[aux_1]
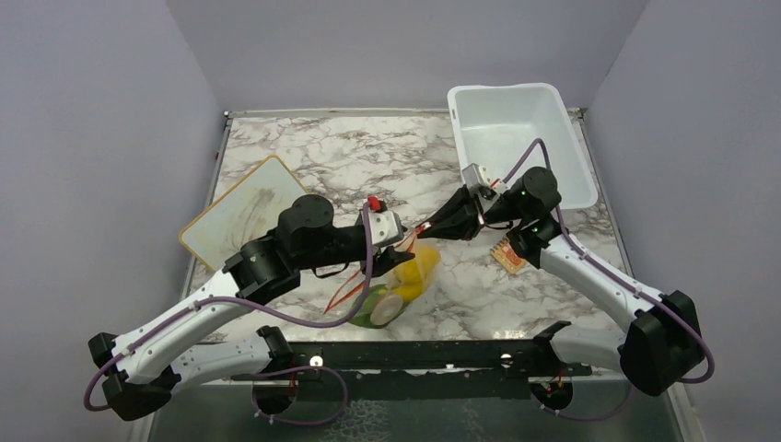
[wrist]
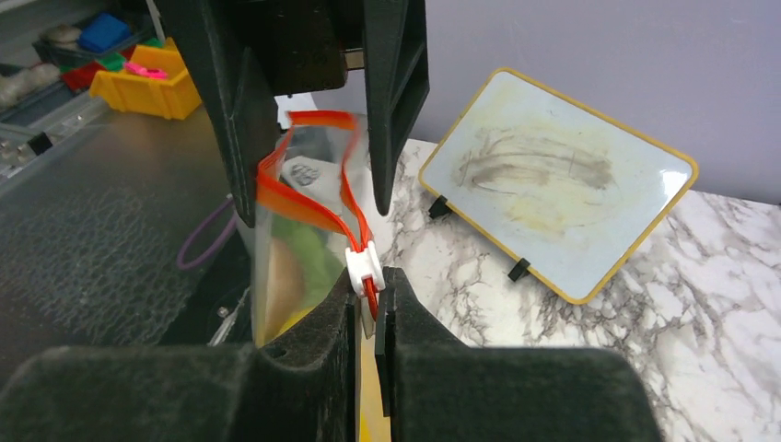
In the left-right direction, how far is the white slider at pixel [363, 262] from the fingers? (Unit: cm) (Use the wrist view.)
left by 0.3 cm
